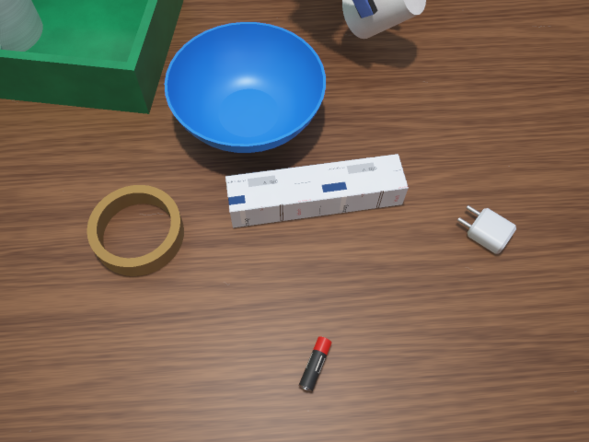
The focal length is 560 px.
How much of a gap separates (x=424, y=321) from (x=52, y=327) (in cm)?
36.8

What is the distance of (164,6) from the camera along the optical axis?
2.253 ft

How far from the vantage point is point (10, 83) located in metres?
0.66

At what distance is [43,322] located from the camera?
55.5 cm

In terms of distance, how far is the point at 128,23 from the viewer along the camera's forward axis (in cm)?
74.1

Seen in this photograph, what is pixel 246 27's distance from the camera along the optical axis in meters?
0.67

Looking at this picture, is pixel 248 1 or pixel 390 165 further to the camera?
pixel 248 1

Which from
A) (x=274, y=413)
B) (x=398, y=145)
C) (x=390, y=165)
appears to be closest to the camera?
(x=274, y=413)

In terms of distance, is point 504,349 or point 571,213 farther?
point 571,213

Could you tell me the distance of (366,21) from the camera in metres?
0.66

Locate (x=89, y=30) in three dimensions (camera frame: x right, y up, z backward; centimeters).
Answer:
(-26.8, 24.8, -73.4)

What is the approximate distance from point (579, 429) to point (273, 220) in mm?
353

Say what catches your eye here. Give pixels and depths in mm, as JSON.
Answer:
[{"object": "box", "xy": [316, 190], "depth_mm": 586}, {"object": "battery", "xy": [315, 364], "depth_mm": 524}, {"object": "plug", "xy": [490, 229], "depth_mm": 584}]

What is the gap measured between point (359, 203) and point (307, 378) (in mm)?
192

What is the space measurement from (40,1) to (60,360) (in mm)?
498

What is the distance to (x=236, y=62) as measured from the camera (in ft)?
2.26

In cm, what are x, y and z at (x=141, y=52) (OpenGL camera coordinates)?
(-17.1, 18.8, -62.5)

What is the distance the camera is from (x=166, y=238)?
1.878 ft
